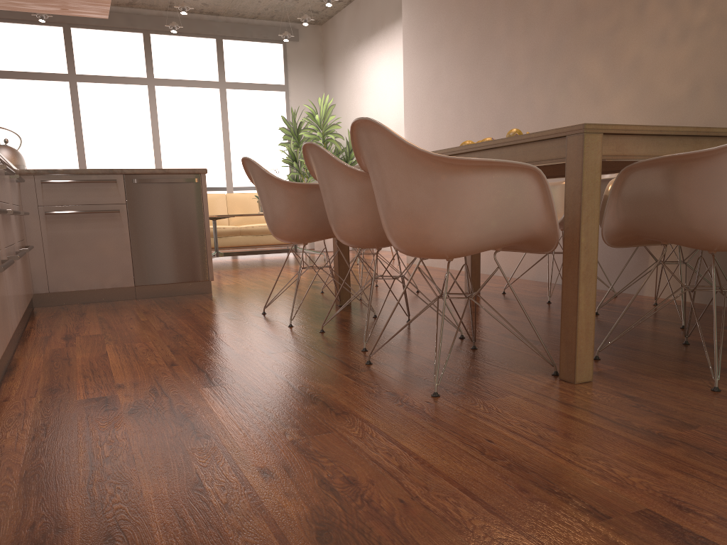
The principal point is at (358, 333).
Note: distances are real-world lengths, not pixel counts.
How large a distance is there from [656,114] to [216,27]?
7.37 m

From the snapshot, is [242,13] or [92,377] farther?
[242,13]

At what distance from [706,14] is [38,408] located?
3664 mm

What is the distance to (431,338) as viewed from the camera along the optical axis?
2.82 m

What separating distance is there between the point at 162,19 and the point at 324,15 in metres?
2.32

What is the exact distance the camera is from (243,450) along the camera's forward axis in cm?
156

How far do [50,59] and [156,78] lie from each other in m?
1.35

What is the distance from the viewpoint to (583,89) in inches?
162

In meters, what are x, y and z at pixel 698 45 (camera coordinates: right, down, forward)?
(1.82, -1.54, 3.35)

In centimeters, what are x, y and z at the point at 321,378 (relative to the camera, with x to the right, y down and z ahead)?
(-13, 16, 220)

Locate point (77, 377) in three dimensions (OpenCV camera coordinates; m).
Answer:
(-1.05, 0.16, 2.33)

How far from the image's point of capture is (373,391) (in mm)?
2030

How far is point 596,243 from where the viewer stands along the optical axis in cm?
197

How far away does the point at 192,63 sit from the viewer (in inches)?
358

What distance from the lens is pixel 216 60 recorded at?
9.21m

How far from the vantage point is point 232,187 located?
31.5ft

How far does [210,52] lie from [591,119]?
6840 millimetres

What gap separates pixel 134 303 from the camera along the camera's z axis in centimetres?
425

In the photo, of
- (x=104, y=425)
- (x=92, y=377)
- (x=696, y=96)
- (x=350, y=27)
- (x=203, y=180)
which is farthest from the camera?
(x=350, y=27)

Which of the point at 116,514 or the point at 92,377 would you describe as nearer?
the point at 116,514

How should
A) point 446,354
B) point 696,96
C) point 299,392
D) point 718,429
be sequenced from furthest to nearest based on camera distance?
point 696,96 > point 446,354 > point 299,392 > point 718,429

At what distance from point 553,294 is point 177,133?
6994mm

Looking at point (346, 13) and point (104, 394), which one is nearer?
point (104, 394)
